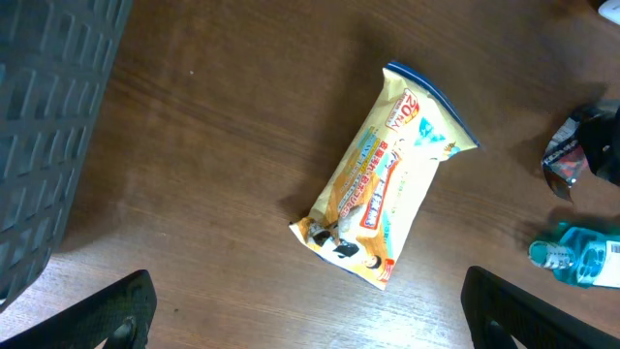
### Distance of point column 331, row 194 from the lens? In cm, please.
31.7

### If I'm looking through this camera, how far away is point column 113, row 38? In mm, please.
260

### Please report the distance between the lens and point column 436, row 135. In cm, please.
31.0

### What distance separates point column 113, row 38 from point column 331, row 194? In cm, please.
23.6

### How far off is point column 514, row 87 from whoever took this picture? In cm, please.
36.3

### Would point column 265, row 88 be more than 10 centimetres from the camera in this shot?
yes

